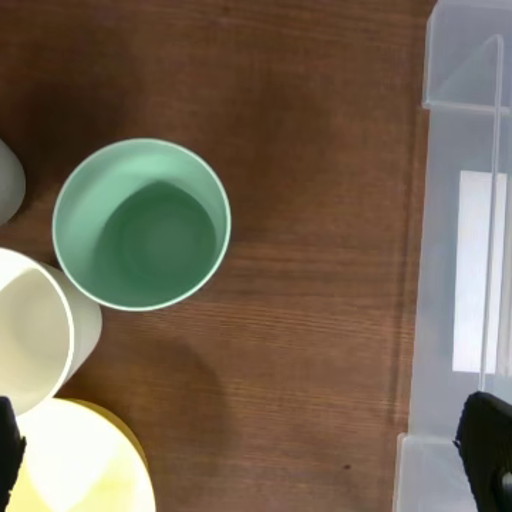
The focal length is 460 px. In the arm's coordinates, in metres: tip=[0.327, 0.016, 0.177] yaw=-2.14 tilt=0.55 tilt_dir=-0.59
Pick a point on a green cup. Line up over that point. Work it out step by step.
Green cup: at (142, 224)
Spot straight below the gripper: (238, 342)
Offset right in the image ~ -0.059 m
Offset up in the image ~ 0.072 m
Image right, in the arm's axes = (cos(yaw), sin(yaw)) = (cos(-2.14), sin(-2.14)) = (-0.539, -0.842)
Image up, in the arm's axes = (-sin(yaw), cos(yaw)) = (0.842, -0.539)
Move = offset right * image right + offset up * image up = -0.059 * (-0.539, -0.842) + 0.072 * (0.842, -0.539) = (0.092, 0.011) m
Target = tip + move = (0.327, 0.016) + (0.092, 0.011) = (0.419, 0.027) m
Distance to move = sqrt(0.092**2 + 0.011**2) = 0.093 m
Lined up before moving (within 0.02 m)? 0.093 >= 0.02, so no
